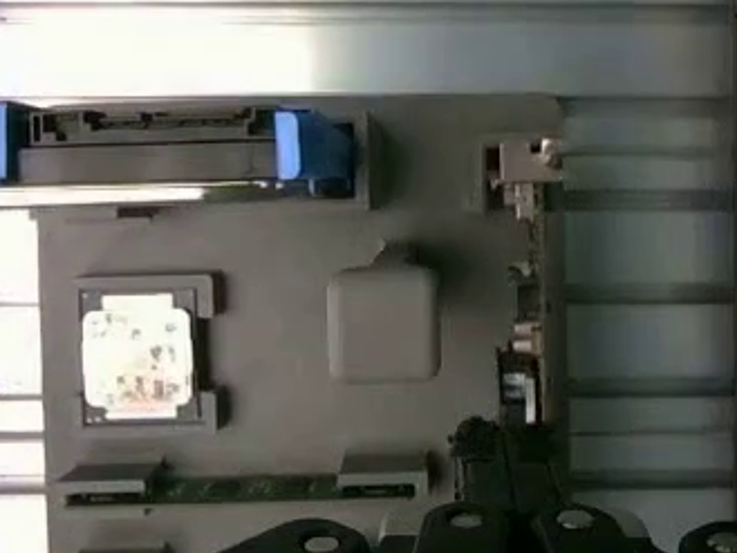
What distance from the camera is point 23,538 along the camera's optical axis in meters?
0.409

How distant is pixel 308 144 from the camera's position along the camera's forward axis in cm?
21.6

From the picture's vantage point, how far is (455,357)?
1.246 ft

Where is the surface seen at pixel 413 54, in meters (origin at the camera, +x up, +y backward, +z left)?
(0.095, -0.370, -0.019)

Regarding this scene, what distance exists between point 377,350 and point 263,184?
0.171 feet

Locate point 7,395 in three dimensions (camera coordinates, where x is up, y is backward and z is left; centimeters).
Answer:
(-5.1, -40.8, 15.7)

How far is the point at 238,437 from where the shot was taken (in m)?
0.390

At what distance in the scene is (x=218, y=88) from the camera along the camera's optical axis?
380mm

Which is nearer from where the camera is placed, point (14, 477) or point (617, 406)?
point (617, 406)

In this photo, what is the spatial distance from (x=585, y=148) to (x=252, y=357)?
6.60 inches

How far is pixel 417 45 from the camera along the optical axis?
1.214 ft

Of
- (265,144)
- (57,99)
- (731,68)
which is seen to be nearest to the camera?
(265,144)

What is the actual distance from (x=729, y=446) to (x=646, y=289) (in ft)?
0.252

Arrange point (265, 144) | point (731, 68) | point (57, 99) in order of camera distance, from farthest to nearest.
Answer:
point (57, 99) → point (731, 68) → point (265, 144)

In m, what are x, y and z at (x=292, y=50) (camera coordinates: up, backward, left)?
(0.097, -0.375, 0.032)

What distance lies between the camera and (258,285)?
38.3 centimetres

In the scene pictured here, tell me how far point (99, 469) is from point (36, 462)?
39 mm

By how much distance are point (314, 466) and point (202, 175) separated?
19.7 centimetres

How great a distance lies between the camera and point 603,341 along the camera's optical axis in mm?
376

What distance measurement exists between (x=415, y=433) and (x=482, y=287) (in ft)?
0.224

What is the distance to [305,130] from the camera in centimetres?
21.4

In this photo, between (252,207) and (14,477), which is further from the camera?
(14,477)
